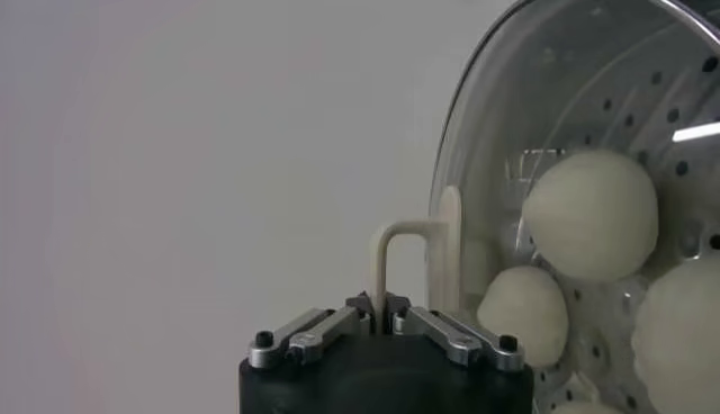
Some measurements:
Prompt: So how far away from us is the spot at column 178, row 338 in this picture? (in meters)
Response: 0.481 m

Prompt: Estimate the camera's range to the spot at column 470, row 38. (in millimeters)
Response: 499 mm

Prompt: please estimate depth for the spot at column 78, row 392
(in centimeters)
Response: 47.1 cm

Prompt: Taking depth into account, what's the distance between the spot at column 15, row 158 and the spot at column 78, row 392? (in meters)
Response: 0.307 m

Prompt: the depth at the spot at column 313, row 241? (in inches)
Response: 19.2 in

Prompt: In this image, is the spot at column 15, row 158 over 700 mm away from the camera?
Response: No

